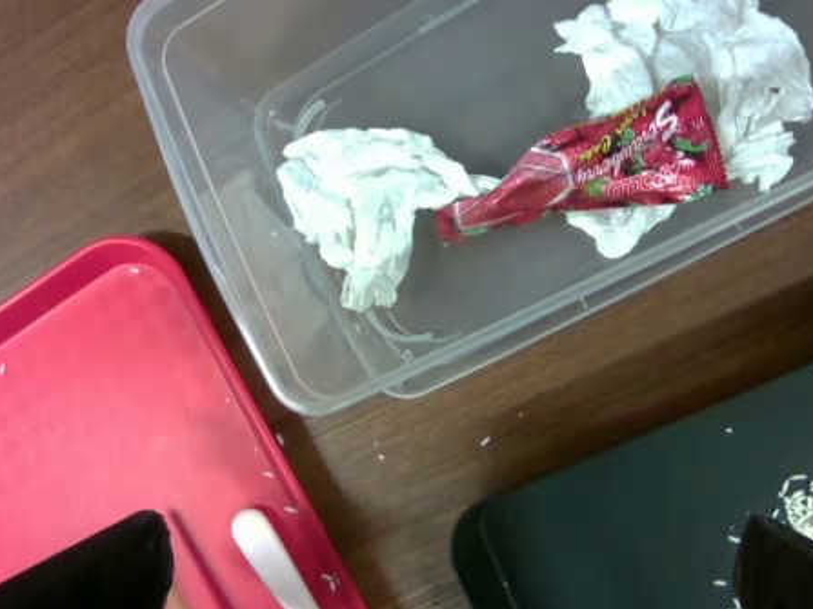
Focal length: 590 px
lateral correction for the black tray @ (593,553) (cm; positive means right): 7.0
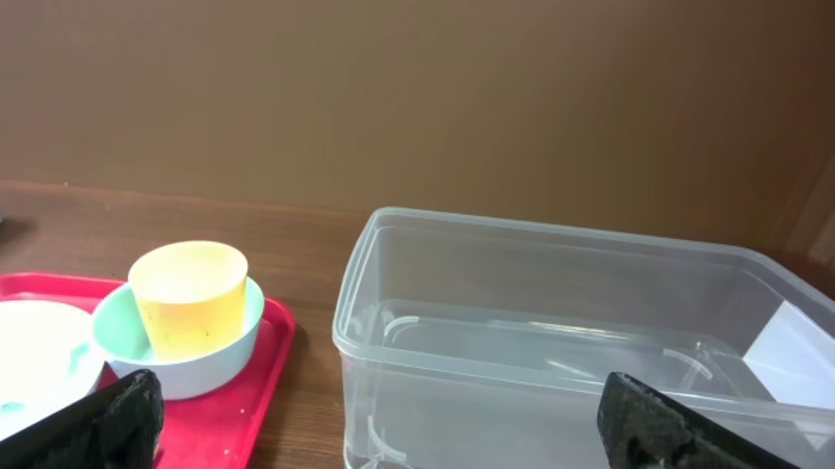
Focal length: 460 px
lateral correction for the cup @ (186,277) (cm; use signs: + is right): -13.8
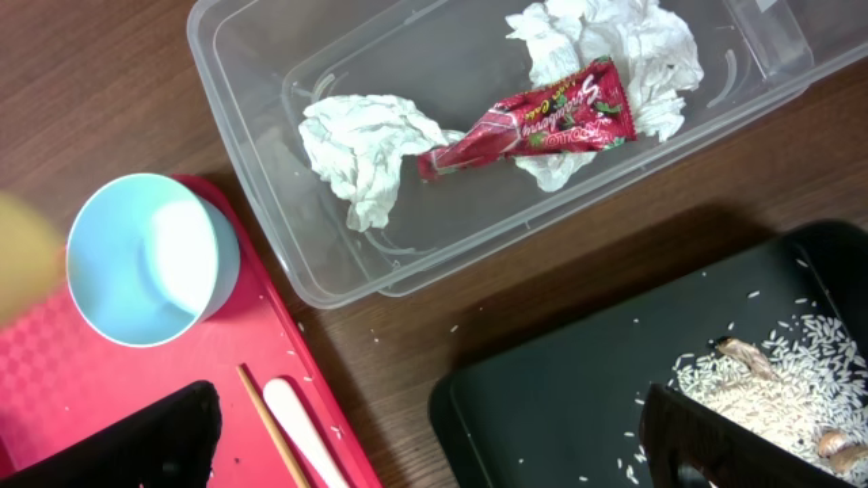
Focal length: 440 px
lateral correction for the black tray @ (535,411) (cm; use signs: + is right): 7.0
